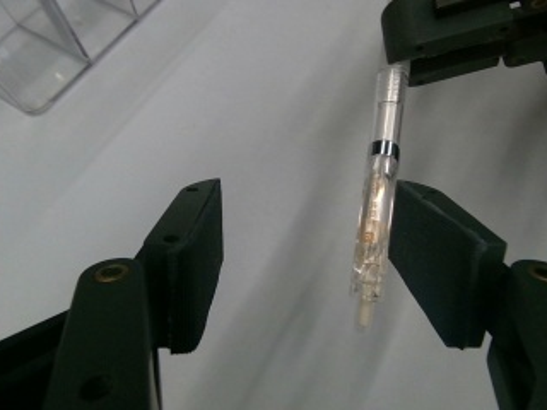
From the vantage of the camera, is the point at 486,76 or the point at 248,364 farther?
the point at 486,76

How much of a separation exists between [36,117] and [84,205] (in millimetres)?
62

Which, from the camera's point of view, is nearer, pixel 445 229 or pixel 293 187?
pixel 445 229

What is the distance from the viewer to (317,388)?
0.152 metres

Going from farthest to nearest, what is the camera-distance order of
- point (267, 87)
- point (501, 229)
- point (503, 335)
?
point (267, 87) → point (501, 229) → point (503, 335)

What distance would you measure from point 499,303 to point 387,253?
0.050m

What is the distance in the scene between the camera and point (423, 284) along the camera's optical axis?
92mm

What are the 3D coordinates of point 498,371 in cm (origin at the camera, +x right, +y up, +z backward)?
(4.2, -3.1, -6.8)

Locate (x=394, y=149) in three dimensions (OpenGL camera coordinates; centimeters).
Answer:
(4.4, 2.0, -13.4)

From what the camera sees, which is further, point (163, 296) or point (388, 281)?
point (388, 281)

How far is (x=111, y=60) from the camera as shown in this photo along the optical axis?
0.216 meters

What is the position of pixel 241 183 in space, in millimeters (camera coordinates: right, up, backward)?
(-16, 11, -187)

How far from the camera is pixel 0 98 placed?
0.672ft

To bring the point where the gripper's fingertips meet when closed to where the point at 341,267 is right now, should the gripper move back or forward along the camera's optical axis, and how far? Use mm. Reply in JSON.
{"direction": "forward", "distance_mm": 60}

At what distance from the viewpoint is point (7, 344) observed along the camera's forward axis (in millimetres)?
68

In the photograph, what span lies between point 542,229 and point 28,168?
26.0 cm

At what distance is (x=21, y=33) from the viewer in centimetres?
22.0

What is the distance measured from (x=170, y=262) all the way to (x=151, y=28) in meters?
0.199

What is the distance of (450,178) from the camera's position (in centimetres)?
19.0

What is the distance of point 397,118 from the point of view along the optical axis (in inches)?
5.37

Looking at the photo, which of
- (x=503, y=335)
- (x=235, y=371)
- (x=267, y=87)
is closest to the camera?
(x=503, y=335)

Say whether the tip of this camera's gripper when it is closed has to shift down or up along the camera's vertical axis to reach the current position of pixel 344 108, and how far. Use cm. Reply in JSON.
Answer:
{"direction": "up", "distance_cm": 5.6}

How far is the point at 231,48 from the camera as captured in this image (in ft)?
0.725

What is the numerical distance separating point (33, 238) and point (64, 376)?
5.88 inches

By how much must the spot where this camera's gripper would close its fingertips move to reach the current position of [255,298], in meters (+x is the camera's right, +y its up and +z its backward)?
(-0.021, -0.040, -0.055)

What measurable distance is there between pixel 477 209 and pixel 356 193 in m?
0.062

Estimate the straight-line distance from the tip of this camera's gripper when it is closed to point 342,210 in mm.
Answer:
74
